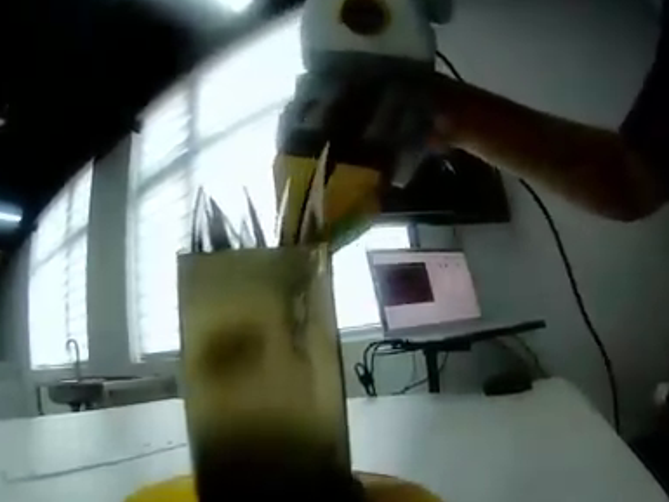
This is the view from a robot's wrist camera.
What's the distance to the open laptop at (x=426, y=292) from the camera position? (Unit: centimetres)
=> Its depth is about 102.3 centimetres.
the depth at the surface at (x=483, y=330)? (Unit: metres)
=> It's roughly 0.745 metres from the lens.
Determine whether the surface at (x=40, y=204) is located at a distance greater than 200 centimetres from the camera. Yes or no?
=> Yes.
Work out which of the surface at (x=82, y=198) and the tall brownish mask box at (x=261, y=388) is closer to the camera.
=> The tall brownish mask box at (x=261, y=388) is closer.
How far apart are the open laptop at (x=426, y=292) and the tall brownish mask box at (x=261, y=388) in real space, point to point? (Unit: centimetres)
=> They're about 98.9 centimetres apart.
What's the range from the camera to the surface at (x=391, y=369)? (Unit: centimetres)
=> About 127.2 centimetres from the camera.
